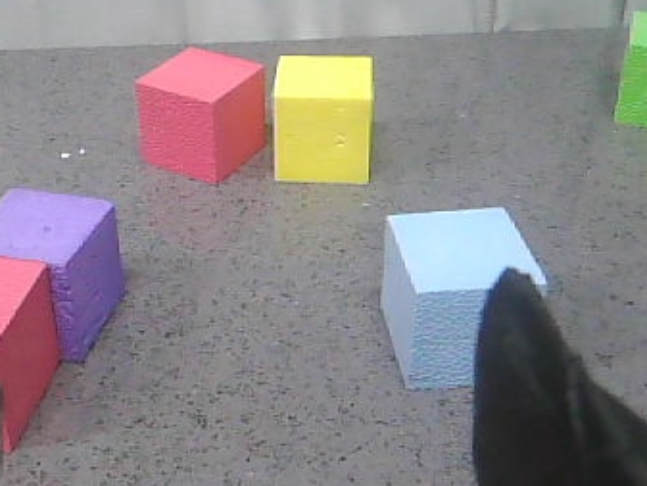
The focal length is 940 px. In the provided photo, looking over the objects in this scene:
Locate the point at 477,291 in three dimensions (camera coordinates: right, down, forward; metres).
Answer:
(0.067, 0.021, 0.421)

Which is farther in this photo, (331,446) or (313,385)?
(313,385)

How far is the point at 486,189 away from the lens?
0.60 meters

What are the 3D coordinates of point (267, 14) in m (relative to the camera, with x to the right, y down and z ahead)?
(-0.047, -0.192, 0.781)

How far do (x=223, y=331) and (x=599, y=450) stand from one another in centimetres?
40.5

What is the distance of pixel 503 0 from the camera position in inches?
30.87

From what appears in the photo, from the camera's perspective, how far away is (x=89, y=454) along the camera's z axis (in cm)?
41.6

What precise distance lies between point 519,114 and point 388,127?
96 mm

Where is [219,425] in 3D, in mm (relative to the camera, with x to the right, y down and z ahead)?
(-47, 83, 431)

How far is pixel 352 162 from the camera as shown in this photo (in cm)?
59.2

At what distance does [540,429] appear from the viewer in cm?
9.7

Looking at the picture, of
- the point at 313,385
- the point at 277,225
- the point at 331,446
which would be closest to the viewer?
the point at 331,446

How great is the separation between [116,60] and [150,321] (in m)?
0.33

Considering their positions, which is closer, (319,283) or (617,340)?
(617,340)

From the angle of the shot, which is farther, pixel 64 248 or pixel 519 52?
pixel 519 52

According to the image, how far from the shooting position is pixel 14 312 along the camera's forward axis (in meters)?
0.40

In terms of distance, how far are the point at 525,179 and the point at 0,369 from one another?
35.4 cm

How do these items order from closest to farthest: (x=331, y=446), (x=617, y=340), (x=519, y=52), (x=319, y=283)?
(x=331, y=446) → (x=617, y=340) → (x=319, y=283) → (x=519, y=52)

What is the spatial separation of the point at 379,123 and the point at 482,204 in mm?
118

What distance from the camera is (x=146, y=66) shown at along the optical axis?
2.449 feet

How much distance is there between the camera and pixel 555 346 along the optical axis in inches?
3.88

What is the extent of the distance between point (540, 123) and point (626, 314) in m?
0.20

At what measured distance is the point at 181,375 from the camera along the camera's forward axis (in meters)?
0.46
